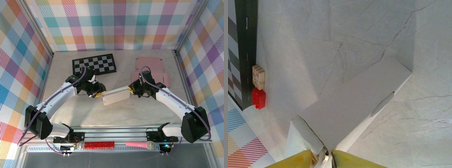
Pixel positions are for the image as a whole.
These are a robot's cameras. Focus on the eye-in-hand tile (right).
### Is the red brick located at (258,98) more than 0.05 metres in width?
no

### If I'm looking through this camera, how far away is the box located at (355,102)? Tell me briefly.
Looking through the camera, the box located at (355,102) is about 0.111 metres away.

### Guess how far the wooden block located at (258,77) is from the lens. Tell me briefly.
The wooden block located at (258,77) has a depth from the camera of 0.373 metres.

